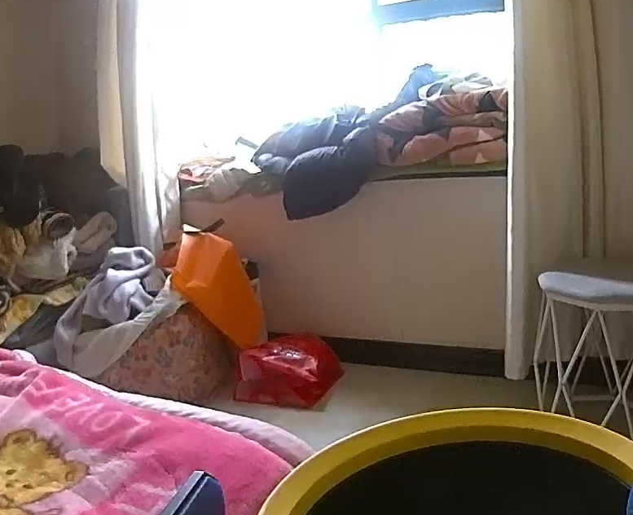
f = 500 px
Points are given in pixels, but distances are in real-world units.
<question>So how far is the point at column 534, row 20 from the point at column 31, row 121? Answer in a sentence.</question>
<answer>It comes to 2.6 m.</answer>
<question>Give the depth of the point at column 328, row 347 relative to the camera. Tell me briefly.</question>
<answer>About 1.7 m from the camera.</answer>
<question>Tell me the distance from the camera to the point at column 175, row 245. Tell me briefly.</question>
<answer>Maybe 1.8 m.</answer>
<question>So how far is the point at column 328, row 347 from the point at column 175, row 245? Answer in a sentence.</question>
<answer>That's roughly 0.7 m.</answer>
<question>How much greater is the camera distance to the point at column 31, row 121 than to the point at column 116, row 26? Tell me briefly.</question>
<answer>Looks like 0.6 m.</answer>
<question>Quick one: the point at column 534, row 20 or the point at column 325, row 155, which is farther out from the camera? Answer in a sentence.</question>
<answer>The point at column 325, row 155 is deeper.</answer>
